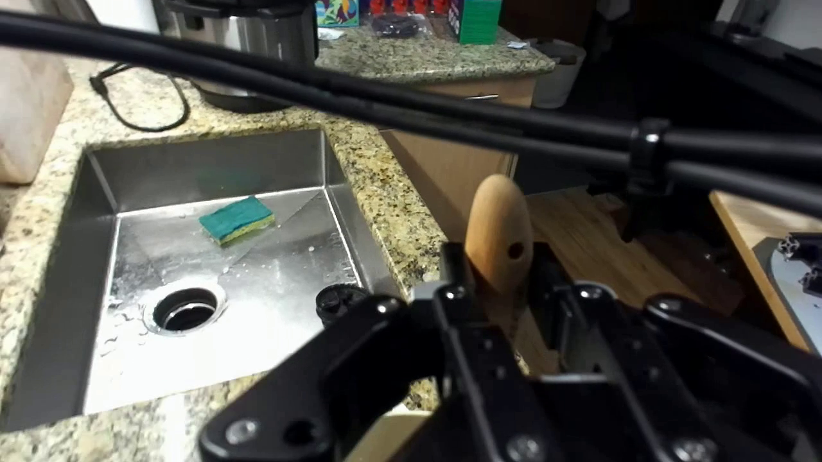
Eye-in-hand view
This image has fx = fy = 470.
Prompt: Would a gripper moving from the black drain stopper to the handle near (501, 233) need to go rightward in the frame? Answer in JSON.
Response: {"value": "yes"}

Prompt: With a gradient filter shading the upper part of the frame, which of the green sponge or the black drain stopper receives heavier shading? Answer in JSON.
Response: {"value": "the green sponge"}

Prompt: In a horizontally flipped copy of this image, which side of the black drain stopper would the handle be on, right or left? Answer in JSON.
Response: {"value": "left"}

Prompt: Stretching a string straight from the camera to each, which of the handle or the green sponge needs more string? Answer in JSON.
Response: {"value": "the green sponge"}

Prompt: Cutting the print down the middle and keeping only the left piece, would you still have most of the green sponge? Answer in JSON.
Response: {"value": "yes"}

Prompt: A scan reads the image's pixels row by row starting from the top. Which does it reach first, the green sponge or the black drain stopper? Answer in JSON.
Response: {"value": "the green sponge"}

